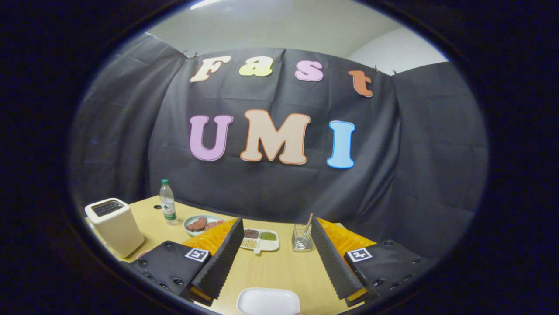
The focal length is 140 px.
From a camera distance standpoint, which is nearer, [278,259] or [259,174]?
[278,259]

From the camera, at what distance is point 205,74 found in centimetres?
74.6

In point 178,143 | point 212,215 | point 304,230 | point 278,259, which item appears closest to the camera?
point 278,259

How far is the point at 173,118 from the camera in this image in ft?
2.364

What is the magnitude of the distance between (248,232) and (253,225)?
0.320 feet

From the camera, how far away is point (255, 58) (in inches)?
30.09

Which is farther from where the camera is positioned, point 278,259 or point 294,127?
point 294,127

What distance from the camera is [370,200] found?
764 millimetres

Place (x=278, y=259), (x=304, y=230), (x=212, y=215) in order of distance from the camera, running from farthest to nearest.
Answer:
(x=212, y=215) → (x=304, y=230) → (x=278, y=259)

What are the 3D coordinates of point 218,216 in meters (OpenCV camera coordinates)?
(-0.309, 0.292, 0.586)

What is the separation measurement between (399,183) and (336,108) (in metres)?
0.725

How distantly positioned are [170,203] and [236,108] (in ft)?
2.200

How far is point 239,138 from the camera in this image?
2.478 feet

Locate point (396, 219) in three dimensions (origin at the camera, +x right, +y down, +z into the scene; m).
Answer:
(0.773, 0.443, 0.665)

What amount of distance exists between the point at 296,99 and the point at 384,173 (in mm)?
774

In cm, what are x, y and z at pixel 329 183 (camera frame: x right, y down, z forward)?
(26.0, 13.1, 77.9)

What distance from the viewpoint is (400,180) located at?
731 mm

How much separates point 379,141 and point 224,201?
1.043m

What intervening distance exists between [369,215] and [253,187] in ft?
2.567

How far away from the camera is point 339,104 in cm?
77.7

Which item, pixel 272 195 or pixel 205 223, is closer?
pixel 205 223

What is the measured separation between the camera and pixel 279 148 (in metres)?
0.762

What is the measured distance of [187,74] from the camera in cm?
72.5
